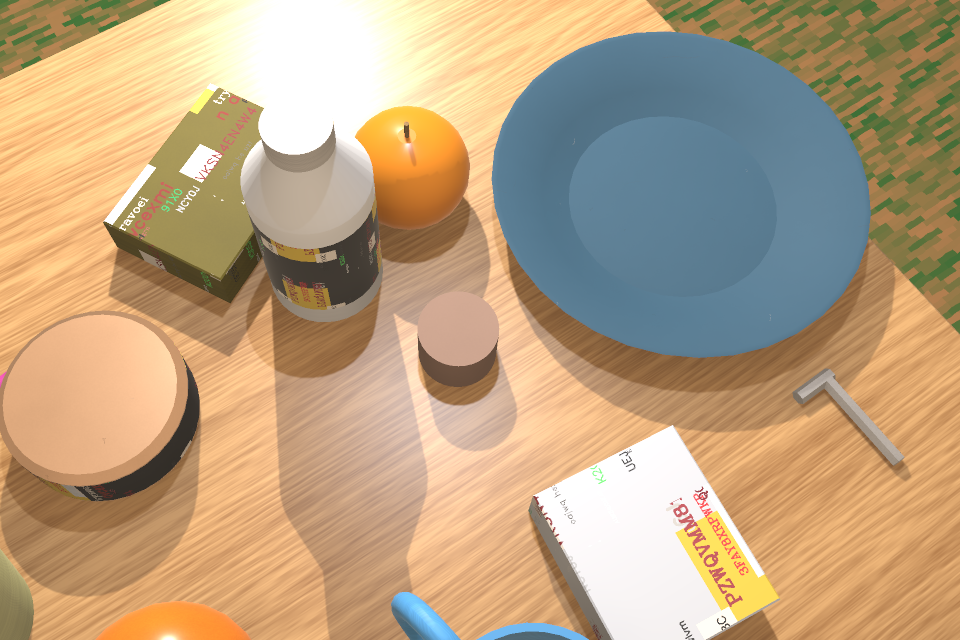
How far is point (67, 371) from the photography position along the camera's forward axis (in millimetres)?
471

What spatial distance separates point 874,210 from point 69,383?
111.4cm

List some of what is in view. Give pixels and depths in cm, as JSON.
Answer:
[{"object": "hex key", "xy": [850, 408], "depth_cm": 50.9}, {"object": "plate", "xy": [681, 194], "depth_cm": 55.9}]

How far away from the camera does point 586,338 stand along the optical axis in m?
0.526

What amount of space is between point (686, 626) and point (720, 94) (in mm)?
296

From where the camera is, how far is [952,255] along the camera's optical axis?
130.2 cm

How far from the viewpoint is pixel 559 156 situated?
56.2cm

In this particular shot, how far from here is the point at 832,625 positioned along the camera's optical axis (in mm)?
471

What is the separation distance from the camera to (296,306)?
1.686 ft

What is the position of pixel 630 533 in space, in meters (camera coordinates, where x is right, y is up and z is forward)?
(0.066, -0.094, 0.456)

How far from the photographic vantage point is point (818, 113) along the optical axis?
0.562 m

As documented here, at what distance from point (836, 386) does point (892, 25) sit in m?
1.116

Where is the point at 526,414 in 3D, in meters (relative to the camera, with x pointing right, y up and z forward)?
(0.023, -0.046, 0.508)

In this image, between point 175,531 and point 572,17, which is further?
point 572,17

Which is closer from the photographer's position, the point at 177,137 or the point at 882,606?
the point at 882,606

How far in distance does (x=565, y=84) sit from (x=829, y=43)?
100.5cm

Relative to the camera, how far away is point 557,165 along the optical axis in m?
0.560

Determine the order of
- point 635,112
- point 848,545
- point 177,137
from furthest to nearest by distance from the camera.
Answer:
point 635,112
point 177,137
point 848,545
